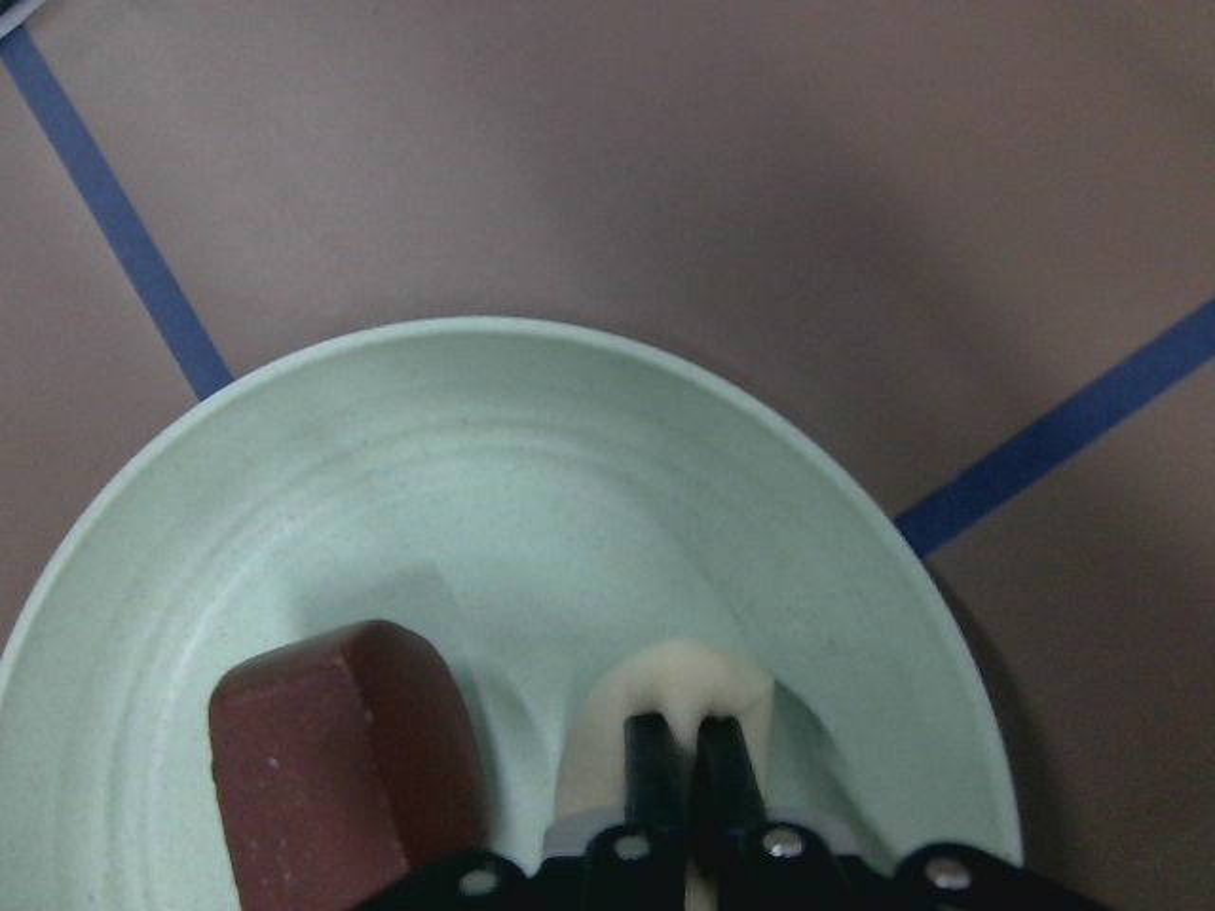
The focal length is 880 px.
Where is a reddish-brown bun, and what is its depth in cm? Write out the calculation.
Position in the image: (340, 743)
Edges: (217, 798), (474, 738)
Apparent span = √((474 - 217)² + (798 - 738)²) = 264 px
True span ≈ 4.5 cm
Distance = focal length · true span / apparent span = 880 · 4.5 / 264 = 15.0 cm
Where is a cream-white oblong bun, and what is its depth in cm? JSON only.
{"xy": [674, 676], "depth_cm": 16.3}
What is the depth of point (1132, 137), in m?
0.185
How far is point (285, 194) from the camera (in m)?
0.213
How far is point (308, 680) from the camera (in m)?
0.148
